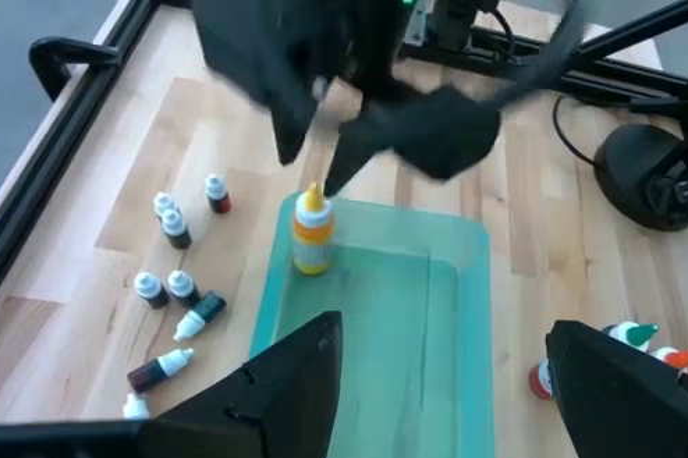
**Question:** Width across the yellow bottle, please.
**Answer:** Around 0.031 m

